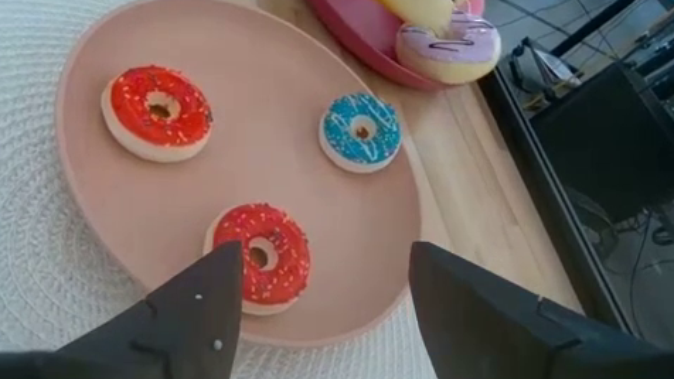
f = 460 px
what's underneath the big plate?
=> a white textured mat and a light wooden tabletop
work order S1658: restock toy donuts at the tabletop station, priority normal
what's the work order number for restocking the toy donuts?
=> the work order number is S1658.
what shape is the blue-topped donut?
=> it's round with a hole in the middle.
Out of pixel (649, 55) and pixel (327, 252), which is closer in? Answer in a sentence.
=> Between pixel (649, 55) and pixel (327, 252), the lens is nearest to pixel (327, 252).
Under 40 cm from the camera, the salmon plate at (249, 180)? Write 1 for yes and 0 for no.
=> 1
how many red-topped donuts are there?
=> two of them
